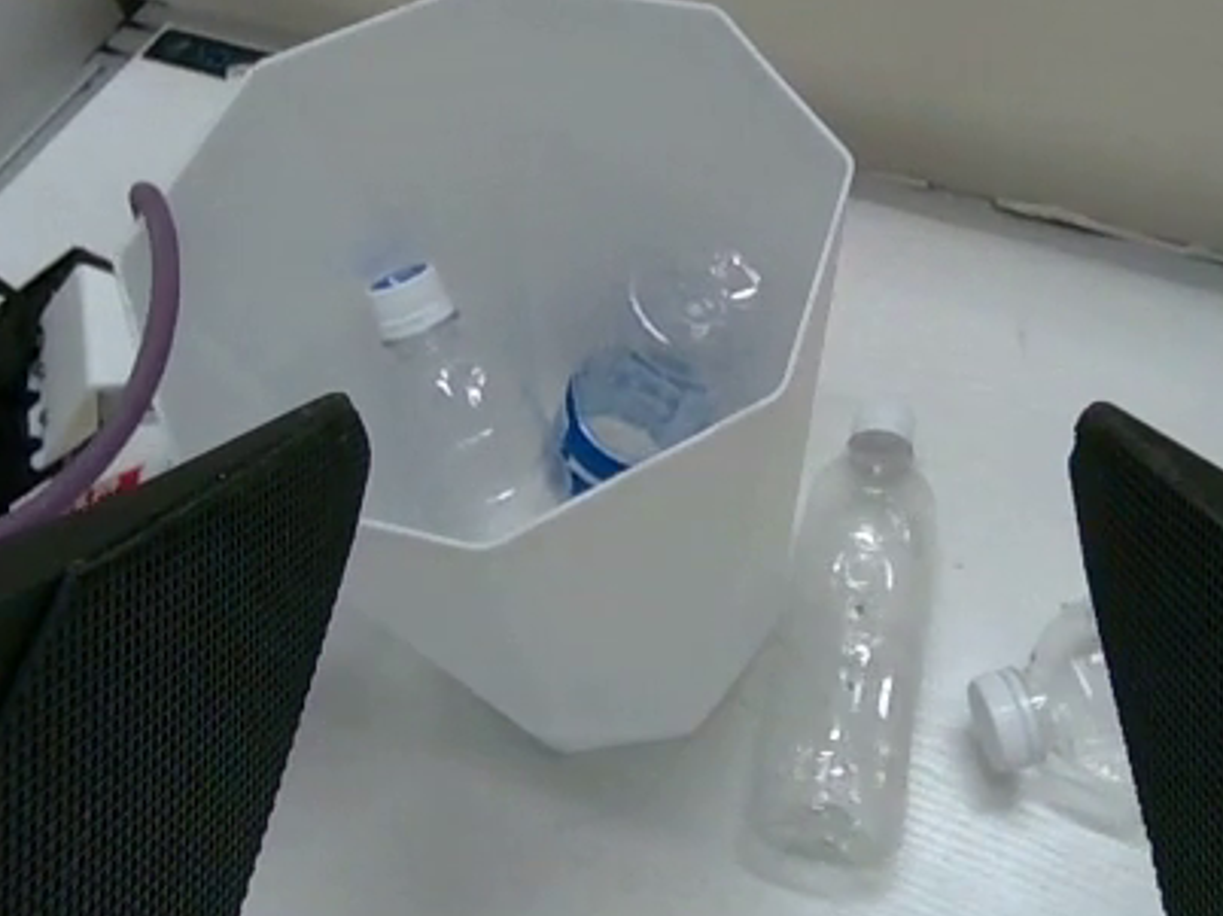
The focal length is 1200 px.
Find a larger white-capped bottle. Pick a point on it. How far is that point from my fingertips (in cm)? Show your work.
Where the fingertips would meet: pixel (713, 428), depth ≈ 14.9 cm
Larger white-capped bottle: pixel (835, 747), depth ≈ 53.5 cm
Forward = object depth − fingertip depth = 53.5 − 14.9 = 38.6 cm
Right of the fingertips ≈ 3.8 cm
Down from the fingertips ≈ 18.7 cm
Straight-line distance = √(forward² + right² + down²) = √(38.6² + 3.8² + 18.7²) = 43.1 cm
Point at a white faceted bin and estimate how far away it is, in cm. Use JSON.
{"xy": [524, 138], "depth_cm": 45.7}
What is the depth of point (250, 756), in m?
0.119
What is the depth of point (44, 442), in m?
0.414
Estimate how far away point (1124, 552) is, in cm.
12.7
